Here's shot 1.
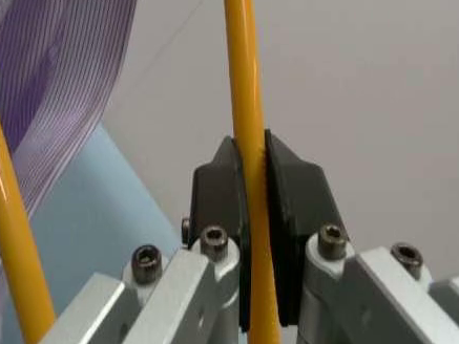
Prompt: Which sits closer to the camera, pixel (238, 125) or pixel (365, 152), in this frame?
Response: Pixel (238, 125) sits closer.

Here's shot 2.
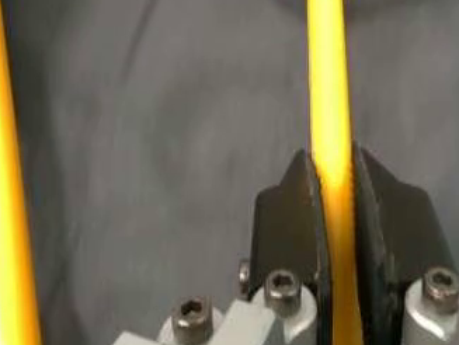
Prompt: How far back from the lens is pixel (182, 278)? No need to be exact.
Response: Maybe 15 centimetres.

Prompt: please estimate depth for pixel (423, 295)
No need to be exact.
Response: 8 centimetres from the camera.

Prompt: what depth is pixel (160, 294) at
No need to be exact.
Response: It's roughly 15 centimetres from the lens.

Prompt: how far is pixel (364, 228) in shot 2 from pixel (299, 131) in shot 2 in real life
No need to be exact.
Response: 7 centimetres

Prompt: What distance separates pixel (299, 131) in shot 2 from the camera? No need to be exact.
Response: Depth: 17 centimetres.

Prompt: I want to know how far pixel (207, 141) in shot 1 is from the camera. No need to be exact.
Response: Its depth is about 58 centimetres.

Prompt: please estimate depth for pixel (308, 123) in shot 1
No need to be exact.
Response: Approximately 57 centimetres.

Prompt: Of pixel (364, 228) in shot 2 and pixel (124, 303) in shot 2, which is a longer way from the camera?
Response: Pixel (124, 303) in shot 2 is the more distant one.

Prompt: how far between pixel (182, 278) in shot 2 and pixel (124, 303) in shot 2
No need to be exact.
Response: I'd say 2 centimetres.

